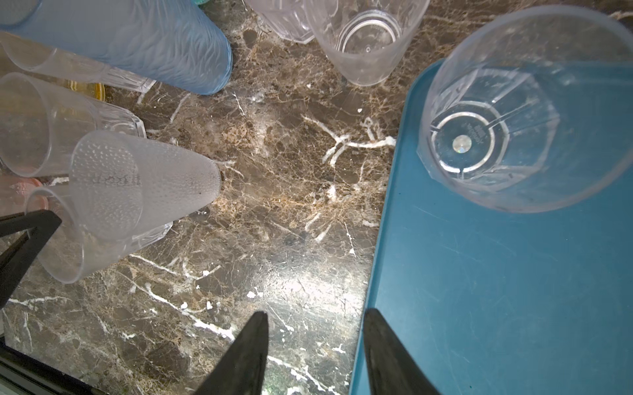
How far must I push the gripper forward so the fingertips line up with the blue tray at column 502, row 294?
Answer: 2.8 in in the pointing direction.
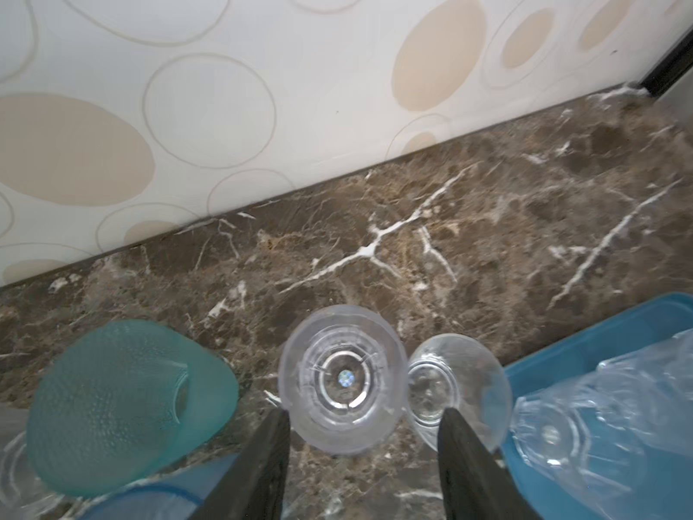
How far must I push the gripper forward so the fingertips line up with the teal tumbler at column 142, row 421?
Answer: 1.5 in in the pointing direction.
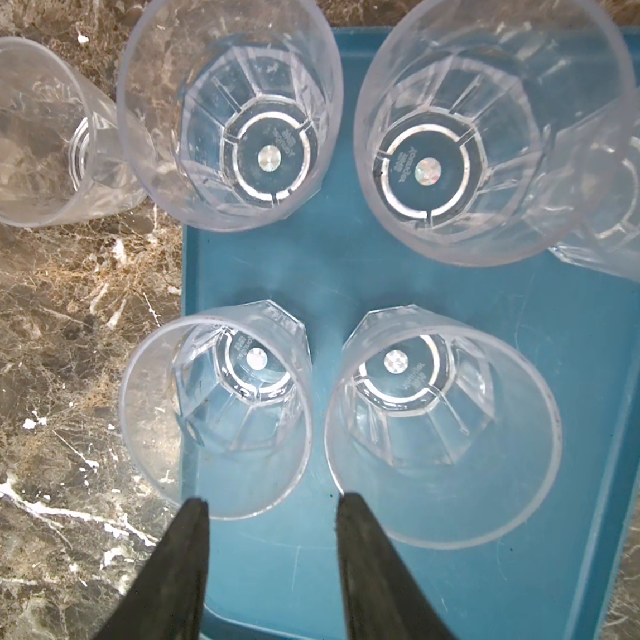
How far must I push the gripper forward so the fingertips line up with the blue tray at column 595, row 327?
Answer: 4.7 in in the pointing direction.
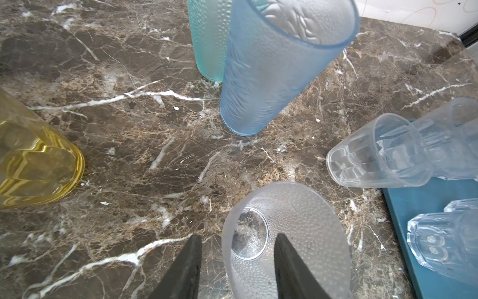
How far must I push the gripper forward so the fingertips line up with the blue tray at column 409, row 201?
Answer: 4.8 in in the pointing direction.
